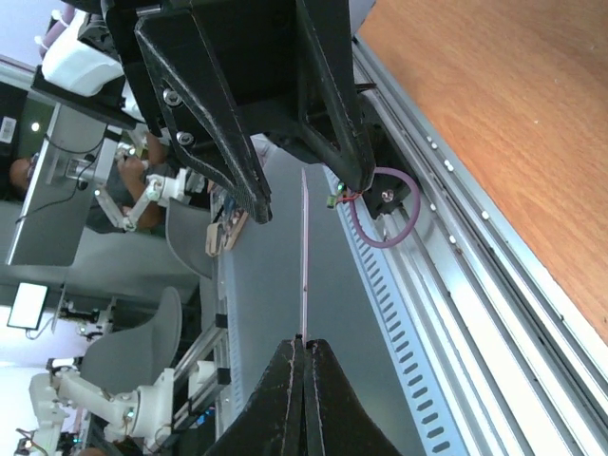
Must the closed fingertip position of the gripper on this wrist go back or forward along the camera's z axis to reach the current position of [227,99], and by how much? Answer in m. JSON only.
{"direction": "forward", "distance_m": 0.030}

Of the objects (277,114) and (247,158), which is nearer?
(247,158)

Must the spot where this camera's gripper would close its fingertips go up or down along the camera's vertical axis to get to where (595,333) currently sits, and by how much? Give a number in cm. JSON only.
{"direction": "down", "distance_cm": 3.6}

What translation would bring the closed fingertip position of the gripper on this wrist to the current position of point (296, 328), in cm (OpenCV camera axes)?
(-0.7, 11.4, 44.2)

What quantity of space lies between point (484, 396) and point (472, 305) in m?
0.070

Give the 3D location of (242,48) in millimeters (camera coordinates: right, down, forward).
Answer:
(-25, -74, 156)

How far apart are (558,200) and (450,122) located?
145mm

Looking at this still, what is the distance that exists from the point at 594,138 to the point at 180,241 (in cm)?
90.1

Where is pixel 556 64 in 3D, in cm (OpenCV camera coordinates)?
(20.6, -13.0, 29.8)

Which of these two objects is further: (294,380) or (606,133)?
(606,133)

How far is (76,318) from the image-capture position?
3.302 metres

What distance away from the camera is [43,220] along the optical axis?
2.670ft

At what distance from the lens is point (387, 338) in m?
0.383

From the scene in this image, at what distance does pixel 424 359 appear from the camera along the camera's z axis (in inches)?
13.31

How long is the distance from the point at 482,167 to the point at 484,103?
0.066m

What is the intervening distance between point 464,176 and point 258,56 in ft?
0.856

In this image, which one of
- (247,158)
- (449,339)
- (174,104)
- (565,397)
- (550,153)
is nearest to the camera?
(247,158)

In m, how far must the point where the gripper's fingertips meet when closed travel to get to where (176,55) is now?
0.106

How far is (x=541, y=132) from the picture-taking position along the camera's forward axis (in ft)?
0.970

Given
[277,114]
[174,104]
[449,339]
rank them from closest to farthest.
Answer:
[174,104] → [277,114] → [449,339]

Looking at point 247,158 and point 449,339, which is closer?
point 247,158

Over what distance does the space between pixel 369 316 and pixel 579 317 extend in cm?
20.4

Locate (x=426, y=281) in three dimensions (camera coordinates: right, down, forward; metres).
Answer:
(0.120, 0.054, 0.360)

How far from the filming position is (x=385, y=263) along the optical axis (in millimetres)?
412

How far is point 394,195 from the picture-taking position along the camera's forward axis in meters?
0.412

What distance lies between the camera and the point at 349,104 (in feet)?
0.430

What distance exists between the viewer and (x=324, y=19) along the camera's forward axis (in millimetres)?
139
